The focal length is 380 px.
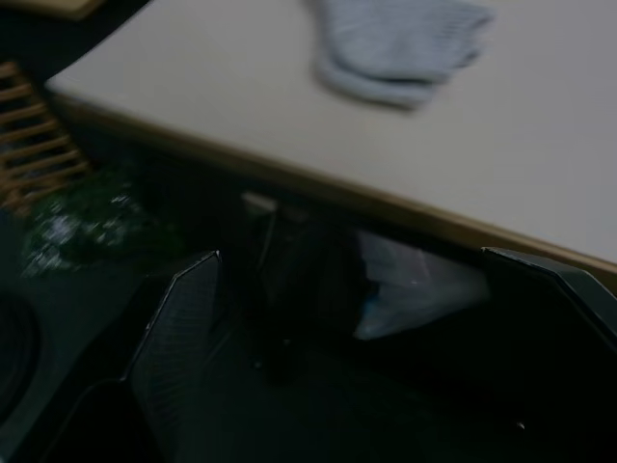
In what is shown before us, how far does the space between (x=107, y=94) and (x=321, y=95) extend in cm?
14.7

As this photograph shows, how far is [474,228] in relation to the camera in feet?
0.571

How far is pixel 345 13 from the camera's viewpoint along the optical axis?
9.22 inches

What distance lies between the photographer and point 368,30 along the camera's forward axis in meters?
0.225

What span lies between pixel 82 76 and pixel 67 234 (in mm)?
694

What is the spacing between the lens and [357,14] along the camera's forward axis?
9.20 inches

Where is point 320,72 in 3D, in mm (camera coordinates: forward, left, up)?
(234, -8, 97)

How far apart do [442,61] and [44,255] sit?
97.4cm

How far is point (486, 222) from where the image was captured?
171 millimetres

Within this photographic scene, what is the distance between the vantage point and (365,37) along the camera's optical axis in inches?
8.70

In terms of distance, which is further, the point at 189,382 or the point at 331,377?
the point at 331,377

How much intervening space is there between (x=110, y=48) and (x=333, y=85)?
18.0cm

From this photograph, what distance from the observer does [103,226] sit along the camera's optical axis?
84.2 cm

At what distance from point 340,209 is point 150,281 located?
0.152 meters

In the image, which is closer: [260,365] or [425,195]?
[425,195]

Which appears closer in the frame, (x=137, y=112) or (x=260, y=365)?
(x=137, y=112)

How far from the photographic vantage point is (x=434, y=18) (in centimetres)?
23.0

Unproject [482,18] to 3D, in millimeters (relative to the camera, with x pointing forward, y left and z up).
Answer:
(228, -106, 128)

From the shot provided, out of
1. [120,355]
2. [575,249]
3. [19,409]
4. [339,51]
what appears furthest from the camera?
[19,409]

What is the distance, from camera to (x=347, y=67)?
214 millimetres

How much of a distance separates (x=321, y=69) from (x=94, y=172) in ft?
2.603

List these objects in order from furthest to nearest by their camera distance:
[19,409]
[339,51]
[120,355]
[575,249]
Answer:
[19,409] > [339,51] > [575,249] > [120,355]

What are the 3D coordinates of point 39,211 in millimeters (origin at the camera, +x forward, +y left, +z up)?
(846, 606, 42)
